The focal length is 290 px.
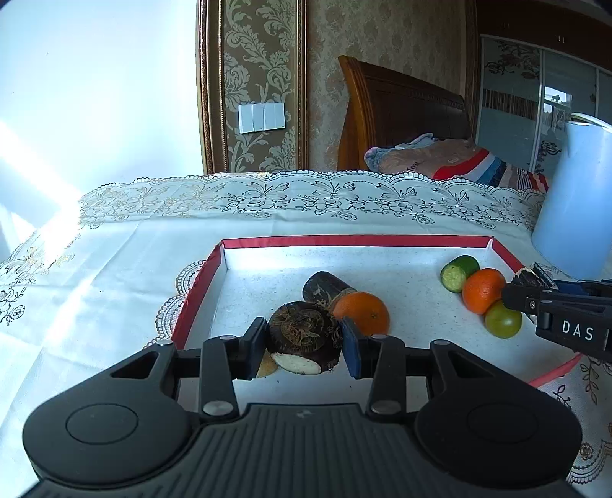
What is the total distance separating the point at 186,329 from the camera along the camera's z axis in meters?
0.19

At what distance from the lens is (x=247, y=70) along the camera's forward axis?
2.362ft

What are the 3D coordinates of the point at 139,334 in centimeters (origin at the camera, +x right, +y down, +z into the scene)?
(-13.9, 6.7, 21.0)

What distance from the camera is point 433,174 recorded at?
93.8cm

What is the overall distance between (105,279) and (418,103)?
167.4 centimetres

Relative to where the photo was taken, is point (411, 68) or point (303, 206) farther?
point (411, 68)

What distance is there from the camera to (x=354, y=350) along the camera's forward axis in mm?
105

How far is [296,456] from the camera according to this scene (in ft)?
0.15

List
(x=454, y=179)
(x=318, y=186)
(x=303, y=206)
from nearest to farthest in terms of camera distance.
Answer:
1. (x=303, y=206)
2. (x=318, y=186)
3. (x=454, y=179)

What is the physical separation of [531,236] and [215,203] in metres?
0.54

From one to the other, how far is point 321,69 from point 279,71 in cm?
26.1

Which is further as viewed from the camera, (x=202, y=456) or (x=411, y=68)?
(x=411, y=68)

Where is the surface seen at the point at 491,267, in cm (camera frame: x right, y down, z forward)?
(22.5, 1.4, 28.8)

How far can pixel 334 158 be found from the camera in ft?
3.97

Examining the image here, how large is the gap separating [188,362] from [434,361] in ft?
0.27

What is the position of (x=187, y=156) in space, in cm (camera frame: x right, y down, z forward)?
(-32.9, -28.2, 73.9)

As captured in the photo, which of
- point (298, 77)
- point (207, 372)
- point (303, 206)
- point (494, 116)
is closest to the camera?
point (207, 372)

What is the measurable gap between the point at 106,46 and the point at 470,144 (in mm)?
2021

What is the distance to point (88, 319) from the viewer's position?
21.7 cm

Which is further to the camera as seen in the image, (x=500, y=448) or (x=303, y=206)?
(x=303, y=206)

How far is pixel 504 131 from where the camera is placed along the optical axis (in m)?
2.56

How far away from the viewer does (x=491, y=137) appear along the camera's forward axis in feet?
8.87
